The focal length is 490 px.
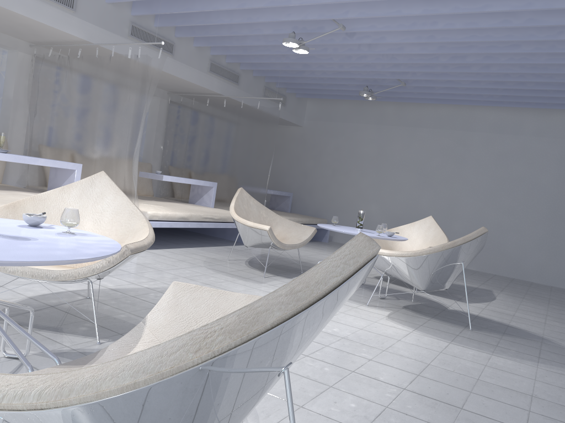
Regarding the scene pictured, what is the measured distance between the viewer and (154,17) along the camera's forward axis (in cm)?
569

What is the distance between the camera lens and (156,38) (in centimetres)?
575

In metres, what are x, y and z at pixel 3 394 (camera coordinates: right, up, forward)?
(-0.39, -0.25, 0.68)

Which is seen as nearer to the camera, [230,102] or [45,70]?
[45,70]

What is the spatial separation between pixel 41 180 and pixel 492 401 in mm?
4934

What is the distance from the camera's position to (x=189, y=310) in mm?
1479

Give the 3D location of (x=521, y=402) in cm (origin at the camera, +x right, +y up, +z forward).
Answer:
(111, -89, 227)

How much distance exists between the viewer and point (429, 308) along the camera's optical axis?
13.5 feet

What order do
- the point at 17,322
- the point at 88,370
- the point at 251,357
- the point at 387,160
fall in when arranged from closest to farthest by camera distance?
the point at 88,370 < the point at 251,357 < the point at 17,322 < the point at 387,160

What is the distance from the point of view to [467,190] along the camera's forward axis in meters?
7.68

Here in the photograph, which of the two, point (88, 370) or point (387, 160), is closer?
point (88, 370)

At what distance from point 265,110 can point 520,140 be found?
12.7 feet

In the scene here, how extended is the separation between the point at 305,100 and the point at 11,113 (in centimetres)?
510

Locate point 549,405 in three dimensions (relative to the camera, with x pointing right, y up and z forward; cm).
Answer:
(124, -91, 228)

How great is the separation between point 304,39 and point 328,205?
3859mm

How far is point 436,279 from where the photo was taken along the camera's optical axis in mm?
3630

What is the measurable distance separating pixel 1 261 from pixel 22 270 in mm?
1038

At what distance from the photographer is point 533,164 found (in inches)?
284

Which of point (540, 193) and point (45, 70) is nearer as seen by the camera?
point (45, 70)

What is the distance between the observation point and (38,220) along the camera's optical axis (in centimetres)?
182

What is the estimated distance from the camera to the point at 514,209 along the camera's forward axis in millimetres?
7334

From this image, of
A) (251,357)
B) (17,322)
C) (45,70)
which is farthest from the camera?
(45,70)

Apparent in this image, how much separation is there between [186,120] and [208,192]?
47.6 inches
